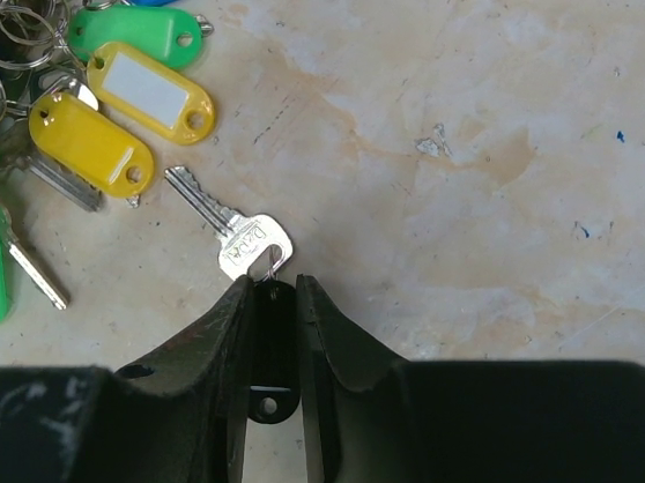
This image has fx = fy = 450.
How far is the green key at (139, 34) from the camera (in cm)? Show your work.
Actual span: about 4.8 cm
Edge pixels: (70, 29), (201, 40)
Apparent span = sqrt((201 - 70)^2 + (40 - 29)^2) = 131 px
Distance from the camera = focal length * actual span / apparent span = 450 * 4.8 / 131 = 16.5 cm
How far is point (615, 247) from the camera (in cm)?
15.0
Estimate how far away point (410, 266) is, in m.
0.15
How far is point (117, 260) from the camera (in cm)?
16.1
